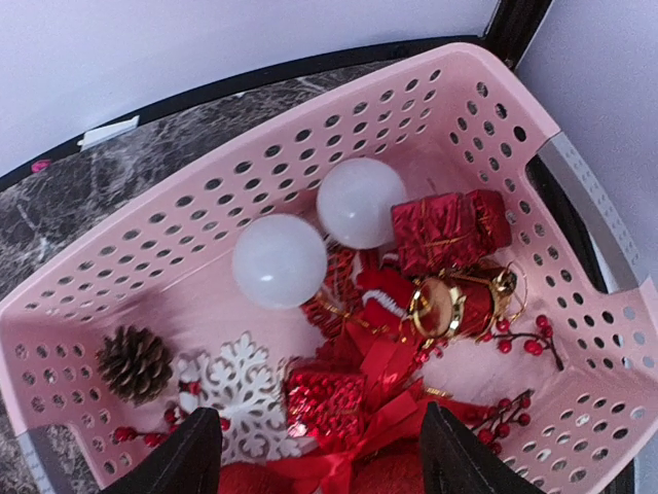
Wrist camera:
If this photo were mirrored top-to-bottom, would the pine cone appear on the right or left of the white snowflake? Format: JSON
Answer:
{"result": "left"}
To blur out the red gift box at (449, 228) for privacy, which half of the image can stay sharp, left or right? Format: JSON
Answer:
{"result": "left"}
The pine cone never gets reached by a sideways scan starting at the image centre if the scan goes which way, right or left? Format: JSON
Answer:
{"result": "right"}
